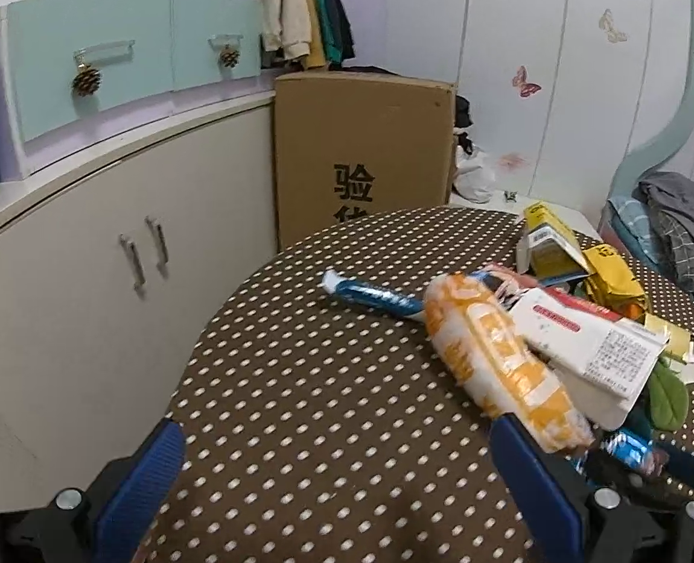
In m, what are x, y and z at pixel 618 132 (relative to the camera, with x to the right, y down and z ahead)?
(1.164, -0.671, 1.188)

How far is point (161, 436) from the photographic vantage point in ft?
0.295

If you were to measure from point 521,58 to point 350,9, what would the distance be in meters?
0.698

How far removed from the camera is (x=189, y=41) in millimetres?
638

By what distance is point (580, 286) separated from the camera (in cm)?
29.2

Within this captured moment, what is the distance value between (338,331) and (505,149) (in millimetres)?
1478

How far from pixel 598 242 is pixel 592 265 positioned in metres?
0.162

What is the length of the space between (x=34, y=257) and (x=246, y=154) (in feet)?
1.914

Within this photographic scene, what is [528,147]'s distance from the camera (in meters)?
1.380

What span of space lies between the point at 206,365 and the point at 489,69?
153.8cm

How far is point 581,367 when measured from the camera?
183 mm

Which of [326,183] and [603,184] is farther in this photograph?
[603,184]

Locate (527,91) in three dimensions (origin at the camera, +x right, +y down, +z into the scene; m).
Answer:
(0.737, -0.795, 1.253)

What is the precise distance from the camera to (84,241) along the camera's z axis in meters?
0.441

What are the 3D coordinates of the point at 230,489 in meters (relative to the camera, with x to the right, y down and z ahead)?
(-0.056, 0.099, 0.151)

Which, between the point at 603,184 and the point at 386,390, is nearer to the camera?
the point at 386,390

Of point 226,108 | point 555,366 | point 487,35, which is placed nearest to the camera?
point 555,366

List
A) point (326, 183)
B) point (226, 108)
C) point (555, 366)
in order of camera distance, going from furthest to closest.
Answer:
point (326, 183), point (226, 108), point (555, 366)

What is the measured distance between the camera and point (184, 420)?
0.595ft

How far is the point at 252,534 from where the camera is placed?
0.133 metres

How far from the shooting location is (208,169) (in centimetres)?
71.1

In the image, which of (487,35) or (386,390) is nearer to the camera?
(386,390)

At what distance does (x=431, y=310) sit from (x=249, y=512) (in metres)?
0.154
